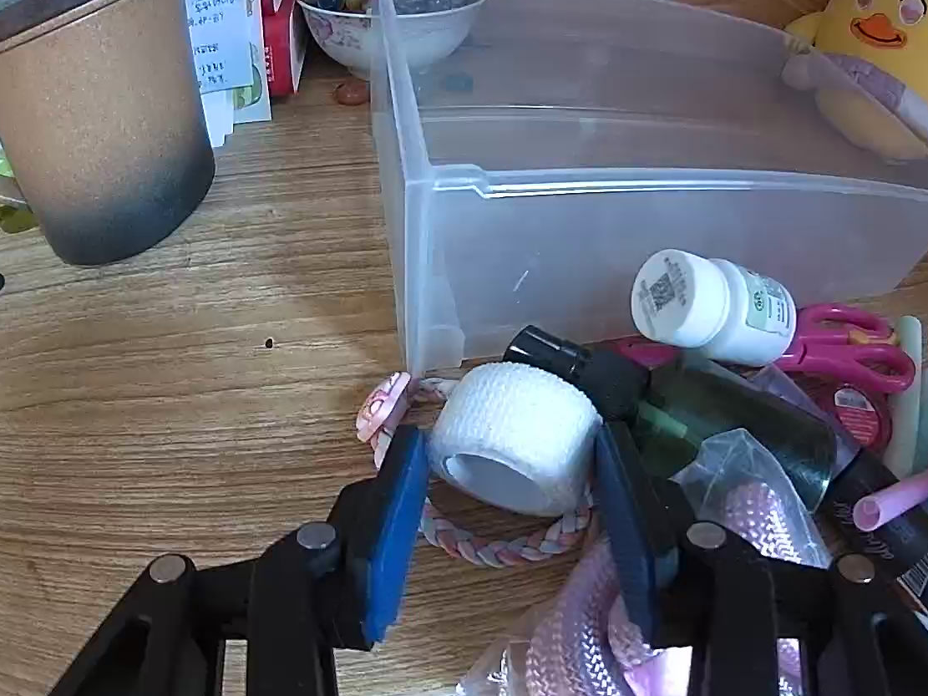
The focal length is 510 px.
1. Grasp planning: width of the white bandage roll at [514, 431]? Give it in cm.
Best guess: 3.6 centimetres.
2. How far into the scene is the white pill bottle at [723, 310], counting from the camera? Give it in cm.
13.5 centimetres from the camera.
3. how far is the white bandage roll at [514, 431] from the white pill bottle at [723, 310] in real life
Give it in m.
Estimated: 0.069 metres.
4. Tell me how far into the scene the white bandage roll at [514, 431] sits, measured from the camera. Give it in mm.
Somewhere near 109 millimetres.
